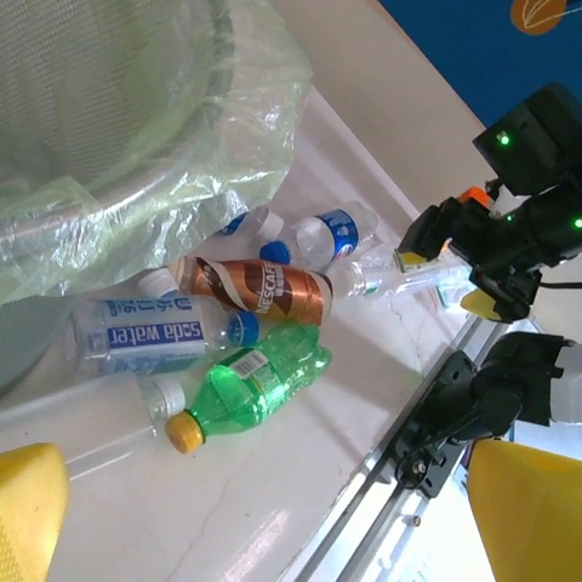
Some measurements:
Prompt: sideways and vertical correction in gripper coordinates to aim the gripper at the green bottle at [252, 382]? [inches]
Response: left by 0.3 / down by 6.3

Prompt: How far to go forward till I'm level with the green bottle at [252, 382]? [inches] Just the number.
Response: 9.6

